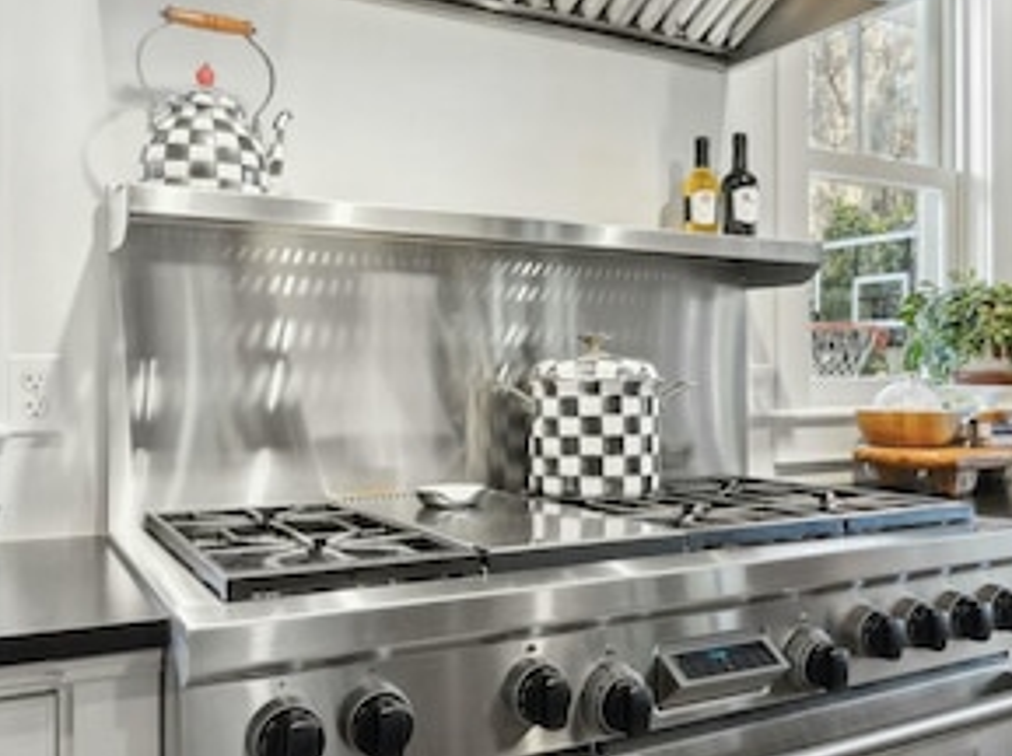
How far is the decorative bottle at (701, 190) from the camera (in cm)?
220.7
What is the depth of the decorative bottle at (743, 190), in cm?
225.2
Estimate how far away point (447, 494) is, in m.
1.794
